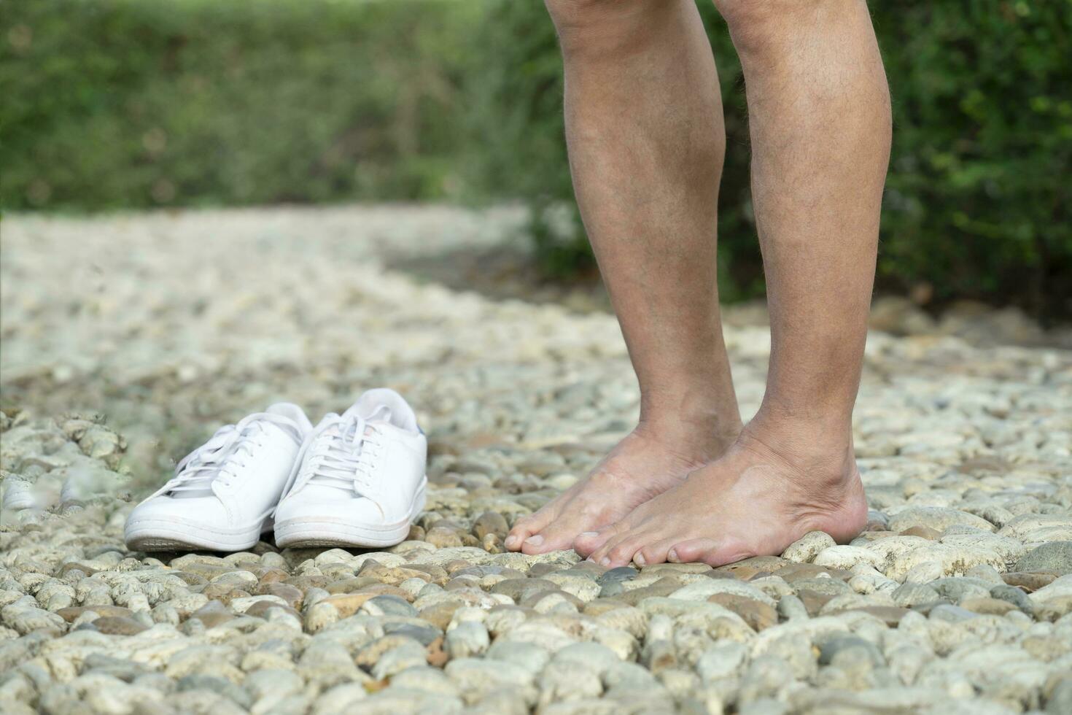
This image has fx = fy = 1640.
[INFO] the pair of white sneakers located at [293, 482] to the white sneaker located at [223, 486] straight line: 0.06m
